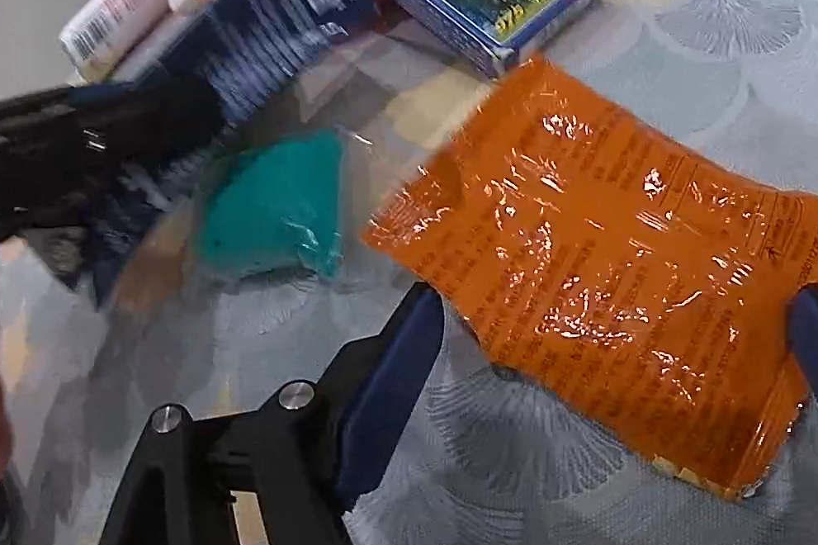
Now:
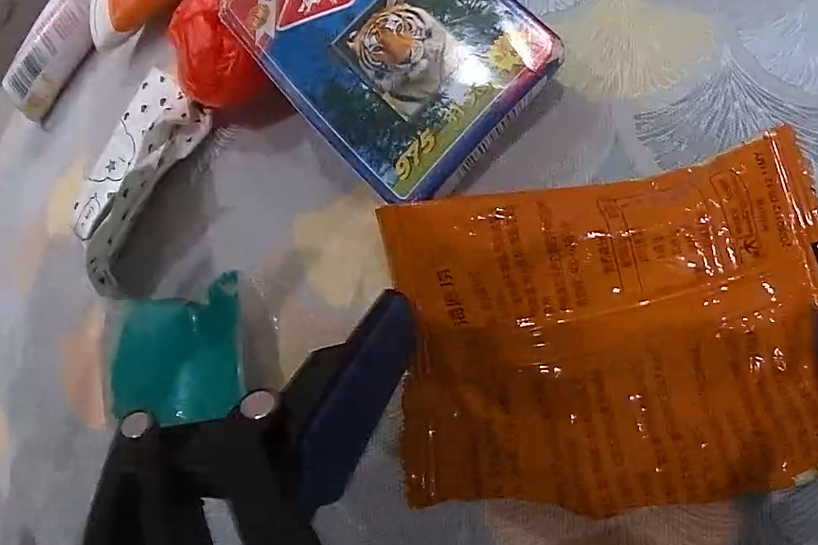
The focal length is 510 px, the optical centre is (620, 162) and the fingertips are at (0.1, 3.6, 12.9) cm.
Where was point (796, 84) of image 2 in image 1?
out of view
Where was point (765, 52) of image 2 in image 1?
out of view
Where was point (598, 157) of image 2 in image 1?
[632, 38]
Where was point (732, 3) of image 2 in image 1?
out of view
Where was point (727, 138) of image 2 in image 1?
[724, 24]
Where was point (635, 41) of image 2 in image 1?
out of view
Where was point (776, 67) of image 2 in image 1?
out of view
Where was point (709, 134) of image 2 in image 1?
[710, 21]
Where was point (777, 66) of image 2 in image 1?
out of view
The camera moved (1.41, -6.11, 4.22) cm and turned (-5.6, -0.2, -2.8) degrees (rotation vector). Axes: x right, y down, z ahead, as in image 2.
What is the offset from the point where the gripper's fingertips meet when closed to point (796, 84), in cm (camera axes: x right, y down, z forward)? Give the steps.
Same point in image 1: out of view, so can't triangulate
Depth by eye ≈ 14.6 cm
Right of the camera ≈ 5.3 cm
Down from the camera ≈ -2.3 cm
From the fingertips = (right, down, depth) − fingertips = (5.3, -2.3, 14.6) − (0.1, 3.6, 12.9) = (5.2, -5.9, 1.7) cm
If I closed now, would that point be between the fingertips? no
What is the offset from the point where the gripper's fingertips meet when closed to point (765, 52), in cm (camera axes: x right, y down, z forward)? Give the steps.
Same point in image 1: out of view, so can't triangulate
Depth by eye ≈ 15.2 cm
Right of the camera ≈ 4.5 cm
Down from the camera ≈ -3.4 cm
From the fingertips = (right, down, depth) − fingertips = (4.5, -3.4, 15.2) − (0.1, 3.6, 12.9) = (4.4, -7.0, 2.3) cm
If I closed now, would that point be between the fingertips? no
